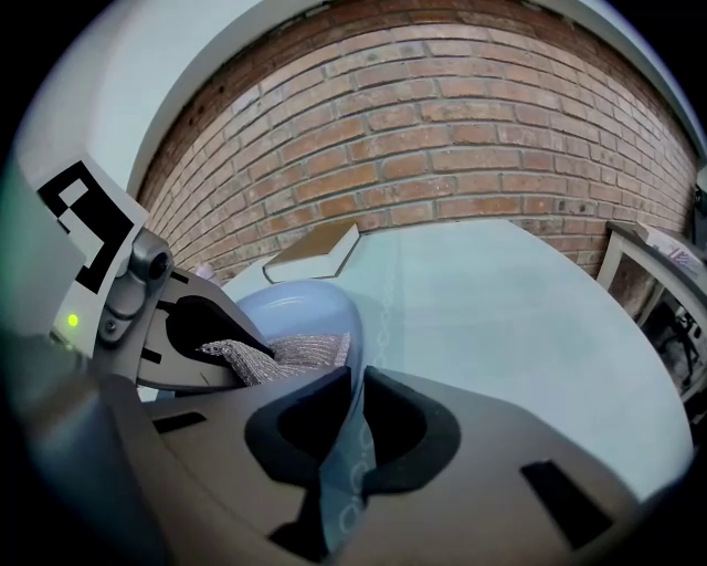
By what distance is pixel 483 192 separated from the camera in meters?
0.332

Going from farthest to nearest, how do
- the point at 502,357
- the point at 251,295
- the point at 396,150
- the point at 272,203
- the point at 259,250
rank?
the point at 259,250 > the point at 272,203 > the point at 396,150 > the point at 251,295 > the point at 502,357

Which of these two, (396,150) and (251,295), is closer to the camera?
(251,295)

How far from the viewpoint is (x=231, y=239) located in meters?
0.578

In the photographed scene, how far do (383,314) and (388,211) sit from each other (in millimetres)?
330

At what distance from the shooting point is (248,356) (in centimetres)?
10.5

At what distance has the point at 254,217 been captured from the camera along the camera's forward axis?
0.506 m

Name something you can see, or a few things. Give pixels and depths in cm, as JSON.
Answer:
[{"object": "red brick wall", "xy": [442, 145], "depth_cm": 30.0}]

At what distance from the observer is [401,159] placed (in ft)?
1.118

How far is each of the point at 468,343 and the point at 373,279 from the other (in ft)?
0.513

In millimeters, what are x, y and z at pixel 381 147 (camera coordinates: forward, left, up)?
(333, -64, 327)

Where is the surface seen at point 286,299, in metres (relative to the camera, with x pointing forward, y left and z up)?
(0.234, 0.100, -0.023)

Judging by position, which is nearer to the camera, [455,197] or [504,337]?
[504,337]

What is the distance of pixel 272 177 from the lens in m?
0.421

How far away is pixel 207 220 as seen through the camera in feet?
1.820

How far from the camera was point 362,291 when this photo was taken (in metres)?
0.231

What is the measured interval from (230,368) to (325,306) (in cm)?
12.2

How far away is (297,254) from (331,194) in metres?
0.223
